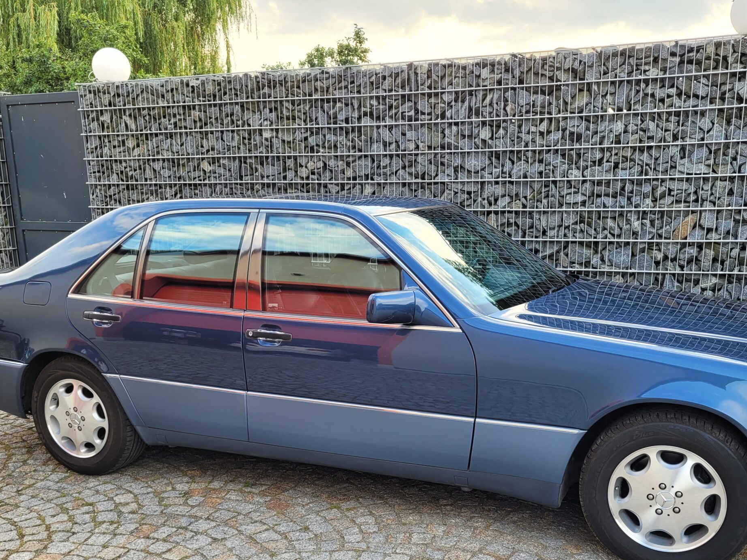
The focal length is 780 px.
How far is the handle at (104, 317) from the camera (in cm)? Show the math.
Opposite edges: (82, 315), (121, 318)
Physical size: about 19.2 cm
Size in the image = sqrt((121 - 82)^2 + (318 - 315)^2) = 39 px
Depth = focal length * physical size / size in the image = 780 * 19.2 / 39 = 384.0 cm
